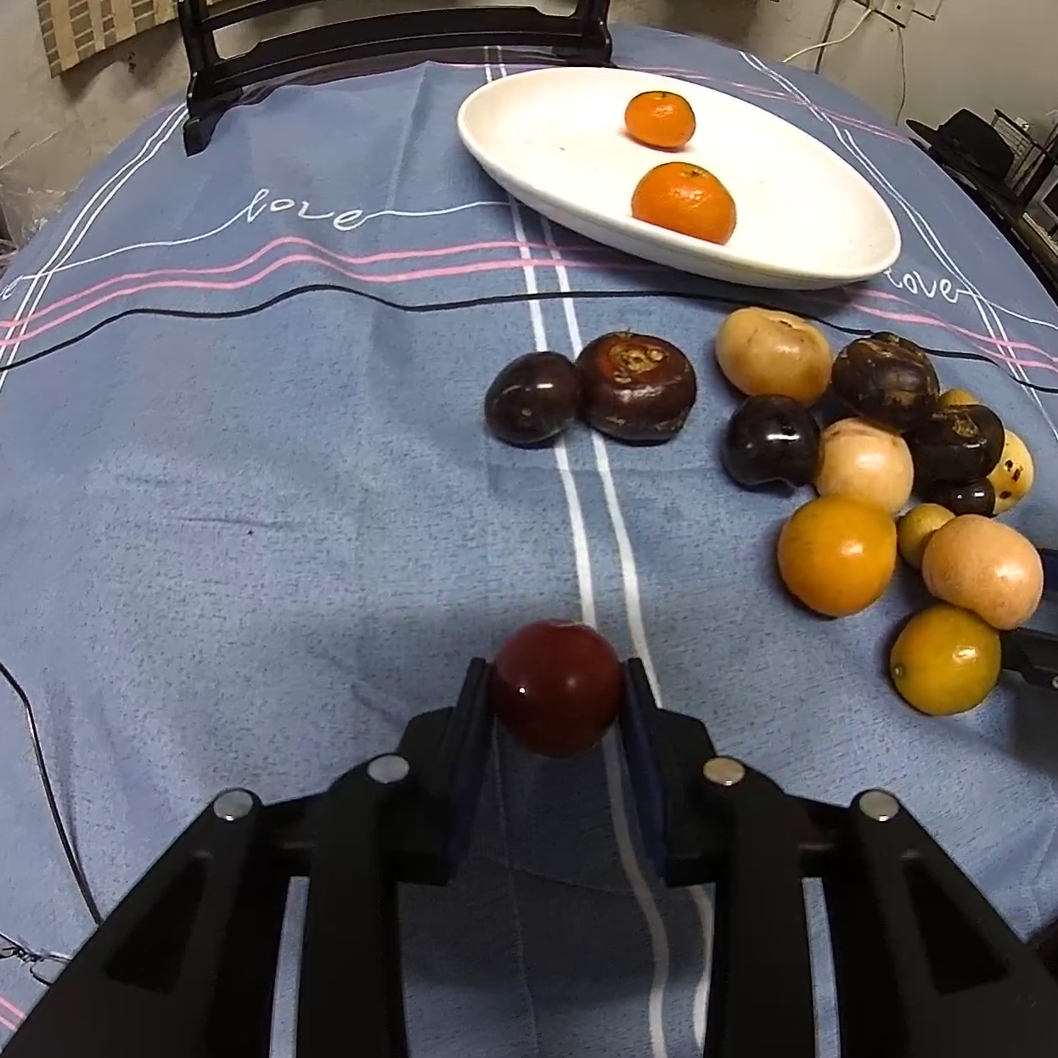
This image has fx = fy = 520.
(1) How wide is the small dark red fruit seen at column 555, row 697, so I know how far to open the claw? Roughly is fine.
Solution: The small dark red fruit seen at column 555, row 697: about 3 cm.
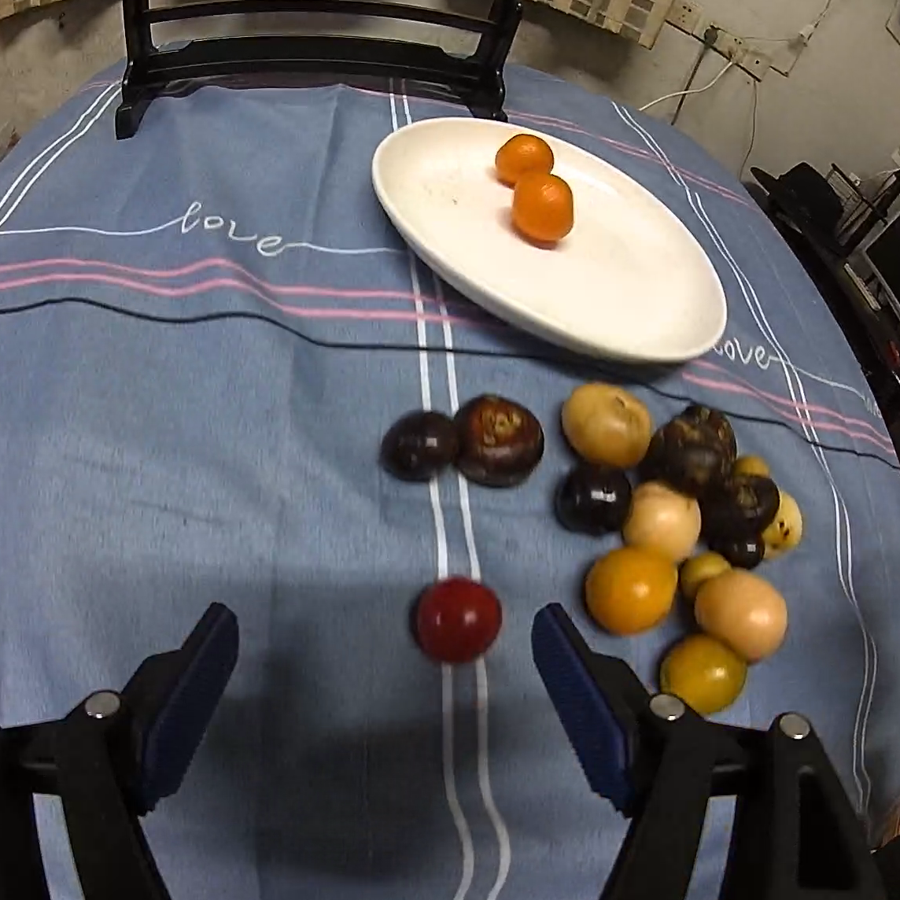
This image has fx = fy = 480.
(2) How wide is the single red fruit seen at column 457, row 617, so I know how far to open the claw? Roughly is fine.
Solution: The single red fruit seen at column 457, row 617: about 3 cm.
